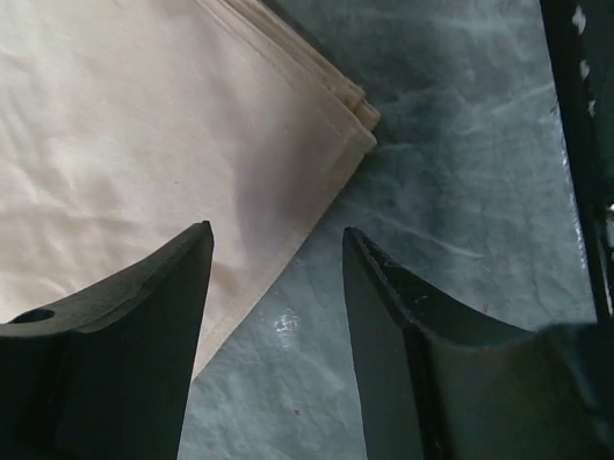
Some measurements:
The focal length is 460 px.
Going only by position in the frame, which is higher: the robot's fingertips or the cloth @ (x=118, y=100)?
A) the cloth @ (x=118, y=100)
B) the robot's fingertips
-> A
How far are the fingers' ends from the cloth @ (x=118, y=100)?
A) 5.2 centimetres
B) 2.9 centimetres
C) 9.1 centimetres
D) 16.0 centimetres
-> C
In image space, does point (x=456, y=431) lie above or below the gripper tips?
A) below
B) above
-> A
